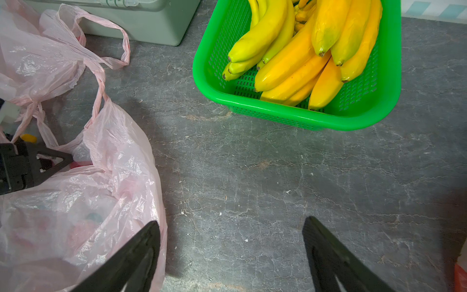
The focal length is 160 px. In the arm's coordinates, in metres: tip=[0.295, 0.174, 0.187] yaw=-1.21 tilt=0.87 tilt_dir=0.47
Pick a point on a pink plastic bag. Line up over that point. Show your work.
Pink plastic bag: pixel (68, 221)
Spot straight below the gripper: (245, 223)
Error right in the picture ≈ -0.289 m
Error up in the picture ≈ -0.001 m
Picture right, in the arm's axes = (cos(yaw), sin(yaw)) = (cos(-1.21), sin(-1.21)) = (0.353, -0.936)
Picture up, in the arm's axes = (-sin(yaw), cos(yaw)) = (0.936, 0.353)
Move = error right × picture right + error up × picture up = -0.289 × (0.353, -0.936) + (-0.001) × (0.936, 0.353) = (-0.103, 0.270) m
Target = tip + move = (0.295, 0.174) + (-0.103, 0.270) = (0.192, 0.444) m
Length of the move = √((-0.103)² + 0.270²) = 0.289 m
Lined up to begin with (within 0.02 m)? 0.289 ≥ 0.02, so no
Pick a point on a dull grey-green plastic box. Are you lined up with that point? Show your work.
Dull grey-green plastic box: pixel (154, 21)
Spot straight below the gripper: (245, 223)
Error right in the picture ≈ -0.171 m
Error up in the picture ≈ 0.351 m
Picture right, in the arm's axes = (cos(yaw), sin(yaw)) = (cos(-1.21), sin(-1.21)) = (0.353, -0.936)
Picture up, in the arm's axes = (-sin(yaw), cos(yaw)) = (0.936, 0.353)
Move = error right × picture right + error up × picture up = -0.171 × (0.353, -0.936) + 0.351 × (0.936, 0.353) = (0.268, 0.284) m
Target = tip + move = (0.295, 0.174) + (0.268, 0.284) = (0.563, 0.458) m
Length of the move = √(0.268² + 0.284²) = 0.390 m
Lined up (within 0.02 m)? 0.390 ≥ 0.02, so no
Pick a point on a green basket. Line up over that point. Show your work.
Green basket: pixel (365, 100)
Spot straight below the gripper: (245, 223)
Error right in the picture ≈ 0.170 m
Error up in the picture ≈ 0.144 m
Picture right, in the arm's axes = (cos(yaw), sin(yaw)) = (cos(-1.21), sin(-1.21)) = (0.353, -0.936)
Picture up, in the arm's axes = (-sin(yaw), cos(yaw)) = (0.936, 0.353)
Move = error right × picture right + error up × picture up = 0.170 × (0.353, -0.936) + 0.144 × (0.936, 0.353) = (0.195, -0.108) m
Target = tip + move = (0.295, 0.174) + (0.195, -0.108) = (0.490, 0.066) m
Length of the move = √(0.195² + (-0.108)²) = 0.223 m
Lined up to begin with (within 0.02 m)? 0.223 ≥ 0.02, so no
